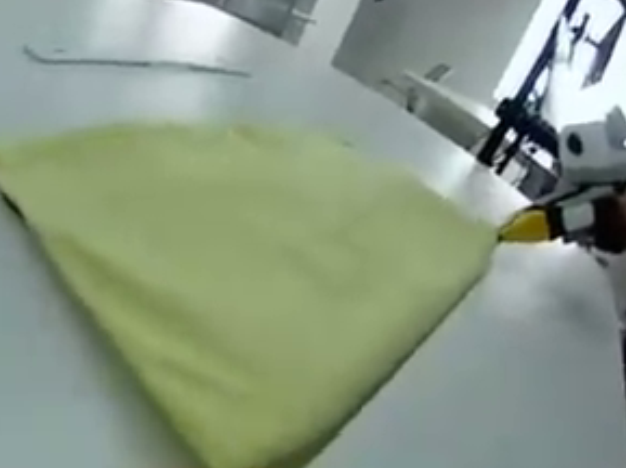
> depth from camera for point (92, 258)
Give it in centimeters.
about 16.4 cm
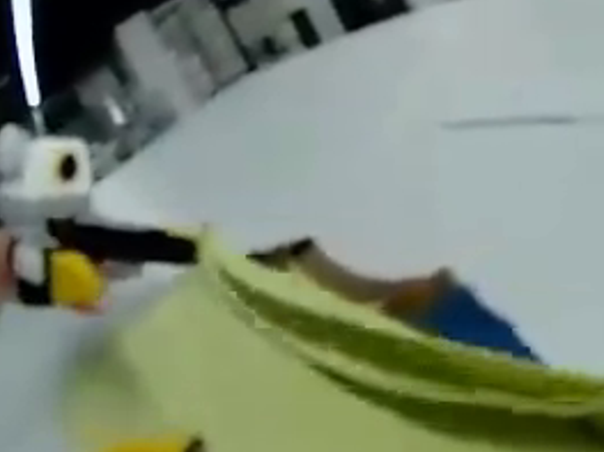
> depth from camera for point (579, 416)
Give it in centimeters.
about 11.4 cm
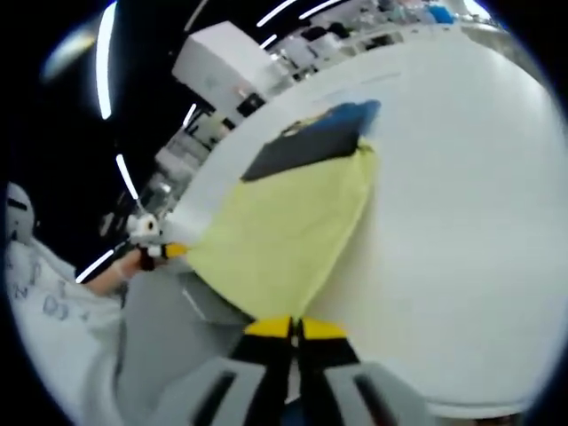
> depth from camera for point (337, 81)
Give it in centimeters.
about 50.1 cm
